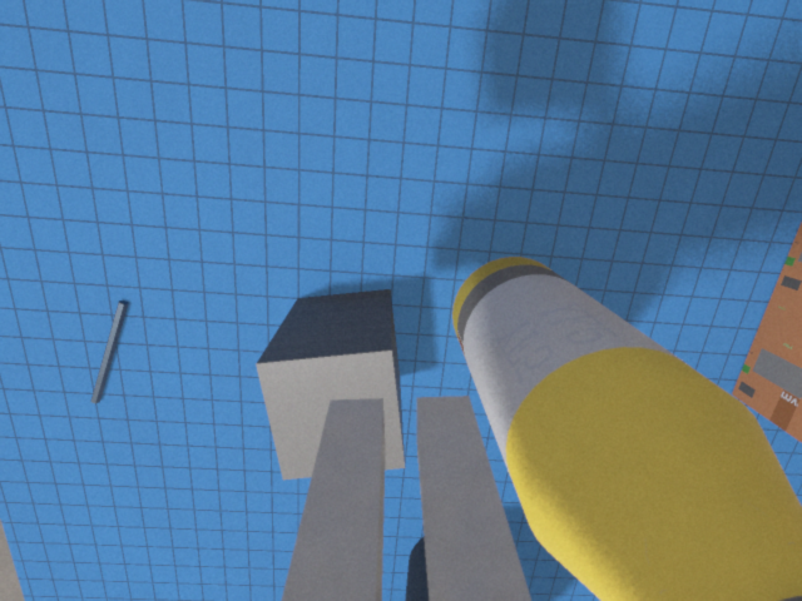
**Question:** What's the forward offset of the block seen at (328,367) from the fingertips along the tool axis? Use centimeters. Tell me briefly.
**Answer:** Something like 4.0 cm.

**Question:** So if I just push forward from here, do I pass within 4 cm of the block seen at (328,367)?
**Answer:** yes

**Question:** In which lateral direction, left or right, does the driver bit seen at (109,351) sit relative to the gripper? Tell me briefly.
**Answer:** From what I can see, left.

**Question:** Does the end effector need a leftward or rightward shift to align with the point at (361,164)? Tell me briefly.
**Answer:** Left!

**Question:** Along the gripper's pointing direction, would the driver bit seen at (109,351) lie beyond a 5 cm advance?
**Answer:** yes

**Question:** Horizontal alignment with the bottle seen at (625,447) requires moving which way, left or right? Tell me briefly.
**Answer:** From what I can see, right.

